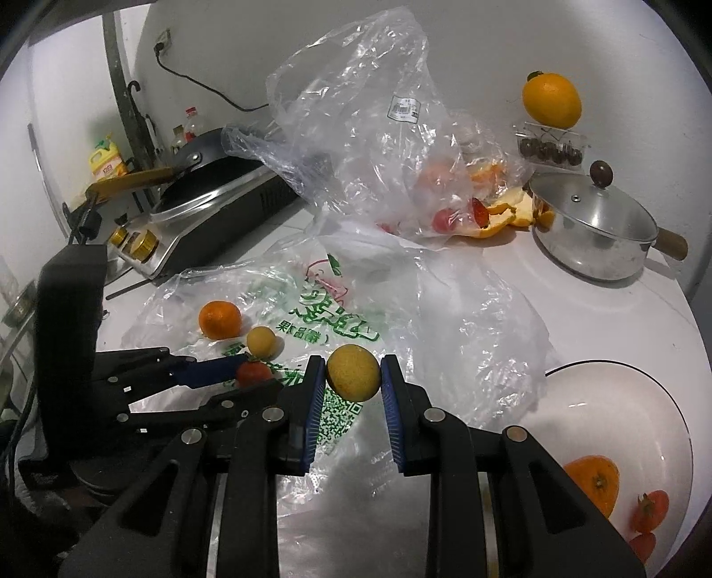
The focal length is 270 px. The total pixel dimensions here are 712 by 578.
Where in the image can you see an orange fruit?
(592, 484)

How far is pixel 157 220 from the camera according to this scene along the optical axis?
0.351 m

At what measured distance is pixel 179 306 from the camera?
243 mm

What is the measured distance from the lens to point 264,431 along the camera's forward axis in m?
0.069

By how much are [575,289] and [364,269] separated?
0.208 meters

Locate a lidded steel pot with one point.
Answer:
[592,231]

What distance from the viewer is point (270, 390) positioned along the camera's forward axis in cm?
16.9

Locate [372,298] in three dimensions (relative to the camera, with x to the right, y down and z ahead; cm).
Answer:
(1.6, 0.6, 20.7)

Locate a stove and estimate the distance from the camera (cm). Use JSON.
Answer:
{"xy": [213, 222], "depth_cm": 31.5}

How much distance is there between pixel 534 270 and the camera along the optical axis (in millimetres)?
232

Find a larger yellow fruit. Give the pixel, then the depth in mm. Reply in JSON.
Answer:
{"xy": [353, 373], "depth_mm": 111}

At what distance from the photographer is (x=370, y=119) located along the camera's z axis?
0.828 feet

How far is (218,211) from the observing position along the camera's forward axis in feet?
1.024

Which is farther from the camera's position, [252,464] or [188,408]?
[188,408]

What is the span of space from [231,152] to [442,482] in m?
0.517

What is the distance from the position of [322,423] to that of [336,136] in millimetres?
273

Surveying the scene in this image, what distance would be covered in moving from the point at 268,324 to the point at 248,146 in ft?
1.027

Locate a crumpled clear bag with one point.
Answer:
(378, 147)

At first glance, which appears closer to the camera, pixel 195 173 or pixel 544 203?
pixel 544 203

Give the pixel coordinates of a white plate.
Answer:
(600, 413)

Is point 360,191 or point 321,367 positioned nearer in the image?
point 321,367

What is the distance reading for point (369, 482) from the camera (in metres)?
0.129

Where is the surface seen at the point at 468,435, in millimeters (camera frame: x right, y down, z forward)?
(34, 42, 67)
